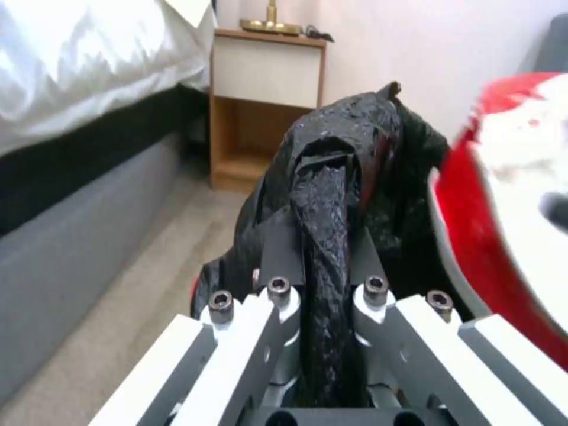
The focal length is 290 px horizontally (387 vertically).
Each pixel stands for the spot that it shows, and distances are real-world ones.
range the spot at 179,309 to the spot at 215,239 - 10 inches
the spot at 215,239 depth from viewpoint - 35 inches
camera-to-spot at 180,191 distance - 43 inches
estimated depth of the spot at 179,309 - 26 inches
